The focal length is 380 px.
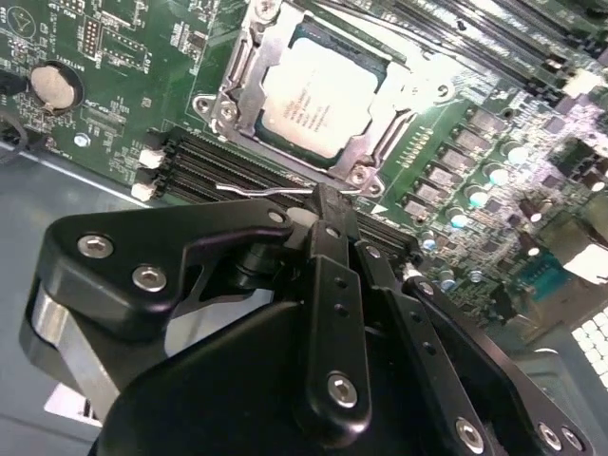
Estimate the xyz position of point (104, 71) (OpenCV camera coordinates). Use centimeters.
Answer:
(-9.3, -7.3, 17.6)

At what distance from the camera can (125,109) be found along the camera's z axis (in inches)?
7.30

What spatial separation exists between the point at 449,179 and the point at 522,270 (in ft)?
0.259

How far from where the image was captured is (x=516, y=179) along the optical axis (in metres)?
0.187

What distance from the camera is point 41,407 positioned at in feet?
0.390

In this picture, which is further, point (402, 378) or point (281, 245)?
point (281, 245)

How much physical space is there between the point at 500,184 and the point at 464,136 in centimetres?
3.7

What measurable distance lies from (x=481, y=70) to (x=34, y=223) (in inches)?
8.24

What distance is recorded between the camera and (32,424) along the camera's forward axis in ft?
0.374

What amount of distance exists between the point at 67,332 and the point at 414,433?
6.7 cm

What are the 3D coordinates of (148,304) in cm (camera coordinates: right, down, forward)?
(-2.7, 1.4, 6.5)

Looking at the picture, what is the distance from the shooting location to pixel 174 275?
73mm

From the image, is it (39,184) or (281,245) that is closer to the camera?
(281,245)

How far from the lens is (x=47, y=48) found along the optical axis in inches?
6.78

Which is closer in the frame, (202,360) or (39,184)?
(202,360)

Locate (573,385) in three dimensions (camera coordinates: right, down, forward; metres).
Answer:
(0.128, 0.075, 0.176)

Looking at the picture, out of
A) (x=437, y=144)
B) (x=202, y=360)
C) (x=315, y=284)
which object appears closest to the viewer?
(x=202, y=360)

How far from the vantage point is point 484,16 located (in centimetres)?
14.8

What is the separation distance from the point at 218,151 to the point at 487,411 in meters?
0.156

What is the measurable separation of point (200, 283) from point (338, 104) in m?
0.108

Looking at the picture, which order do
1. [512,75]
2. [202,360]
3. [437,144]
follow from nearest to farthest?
[202,360], [512,75], [437,144]

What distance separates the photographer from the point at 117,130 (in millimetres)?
192

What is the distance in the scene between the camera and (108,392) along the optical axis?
0.201 ft
